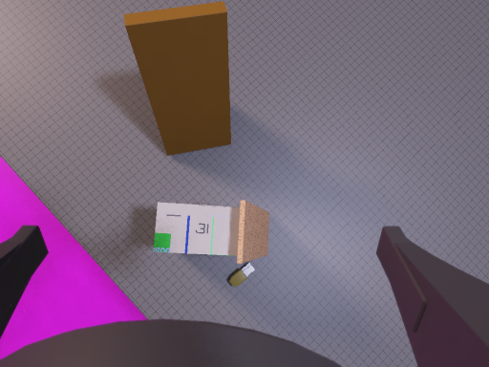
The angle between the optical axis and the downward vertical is 10 degrees.
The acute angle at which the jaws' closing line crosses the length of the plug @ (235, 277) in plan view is 40 degrees.
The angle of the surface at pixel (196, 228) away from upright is 90 degrees.
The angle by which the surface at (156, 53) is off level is 69 degrees.
